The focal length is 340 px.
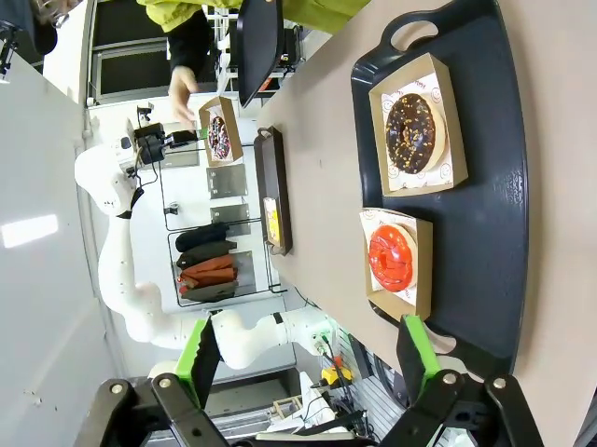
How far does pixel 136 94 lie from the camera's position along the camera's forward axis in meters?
3.92

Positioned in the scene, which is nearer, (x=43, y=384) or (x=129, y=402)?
(x=129, y=402)

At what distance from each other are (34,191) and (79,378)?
1923mm

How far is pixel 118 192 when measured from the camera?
2.301 feet

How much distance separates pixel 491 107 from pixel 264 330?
997 mm

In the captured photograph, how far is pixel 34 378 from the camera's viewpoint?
1864 millimetres

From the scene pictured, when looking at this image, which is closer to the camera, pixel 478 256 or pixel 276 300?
pixel 478 256

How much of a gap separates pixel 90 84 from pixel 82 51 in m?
0.53

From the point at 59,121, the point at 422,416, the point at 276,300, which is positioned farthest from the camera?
the point at 276,300

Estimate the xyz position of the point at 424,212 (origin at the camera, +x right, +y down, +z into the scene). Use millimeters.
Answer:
(157, -24, 403)

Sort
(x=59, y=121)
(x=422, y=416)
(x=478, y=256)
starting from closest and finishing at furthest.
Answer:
(x=422, y=416)
(x=478, y=256)
(x=59, y=121)

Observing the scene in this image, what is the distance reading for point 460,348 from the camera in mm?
350

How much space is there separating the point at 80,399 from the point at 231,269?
2.57 m

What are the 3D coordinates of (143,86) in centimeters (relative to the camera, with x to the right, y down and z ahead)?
(-211.7, -197.2, 395.3)

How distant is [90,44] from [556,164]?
201.47 inches

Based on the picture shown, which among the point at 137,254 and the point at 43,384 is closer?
the point at 43,384

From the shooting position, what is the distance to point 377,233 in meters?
0.46

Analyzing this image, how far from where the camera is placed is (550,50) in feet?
0.65

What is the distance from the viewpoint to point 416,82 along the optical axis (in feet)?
1.14

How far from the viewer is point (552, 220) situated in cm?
23.6

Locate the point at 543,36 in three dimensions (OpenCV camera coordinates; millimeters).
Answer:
(209, -168, 200)

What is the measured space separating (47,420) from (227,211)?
3.37 m

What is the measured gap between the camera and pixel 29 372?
1808 millimetres
